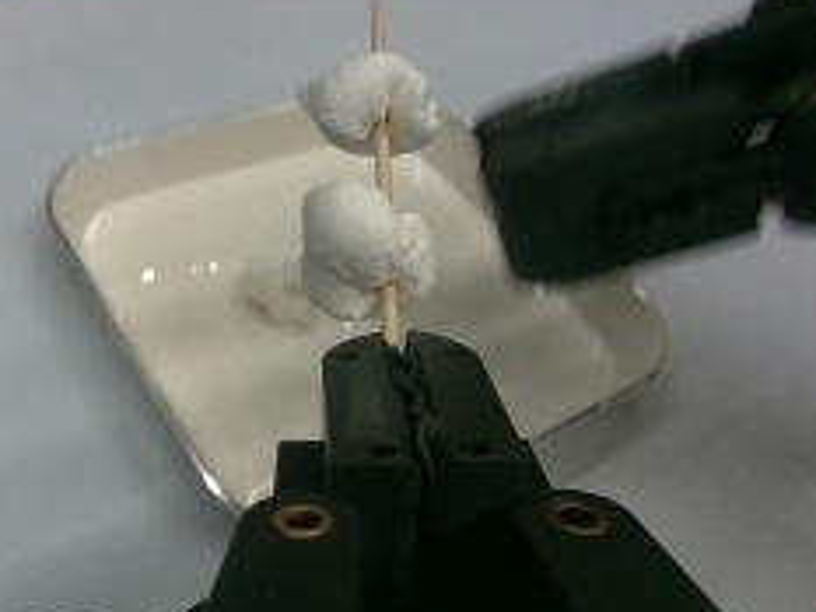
From the image, the width of the marshmallow located at (365, 92) is estimated at 2 cm.
The camera depth at the white square tray located at (176, 204) is 25 cm.
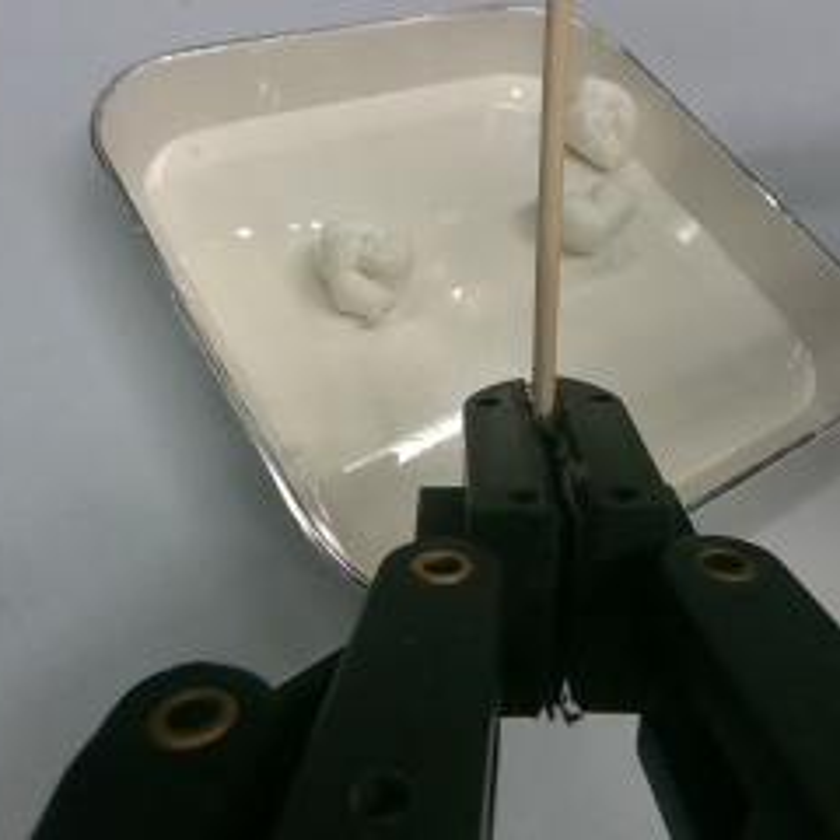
The camera depth at the white tray located at (278, 134) is 20 cm.
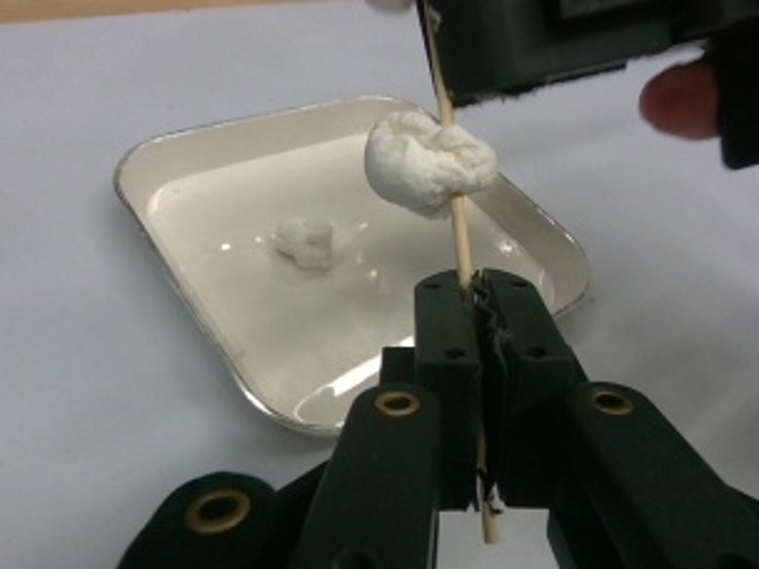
The camera depth at the tray located at (300, 325) is 20 cm.
